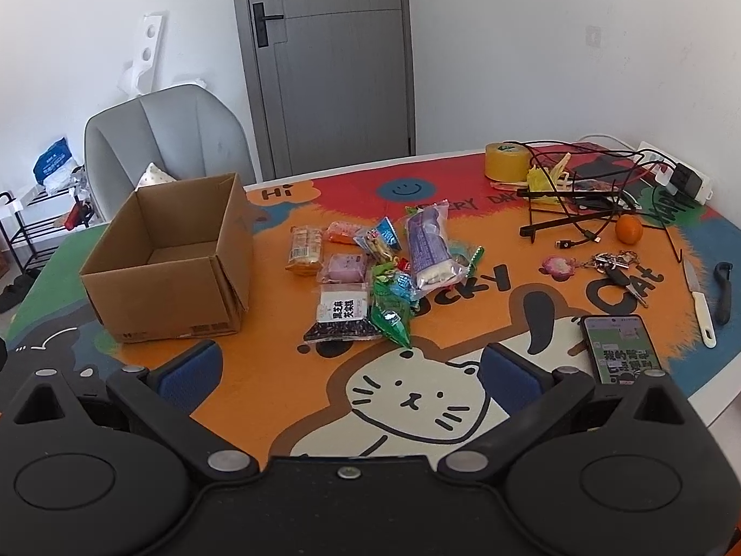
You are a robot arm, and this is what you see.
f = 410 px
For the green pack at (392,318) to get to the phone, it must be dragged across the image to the right.
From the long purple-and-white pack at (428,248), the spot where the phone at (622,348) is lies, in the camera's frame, 178 millimetres right, 96 millimetres down and 108 millimetres back.
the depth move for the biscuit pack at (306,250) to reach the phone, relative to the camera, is closer
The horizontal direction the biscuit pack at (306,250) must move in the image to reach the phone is right.
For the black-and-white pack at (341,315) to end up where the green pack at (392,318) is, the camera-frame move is 46 millimetres right, 1 millimetre down and 9 millimetres back.
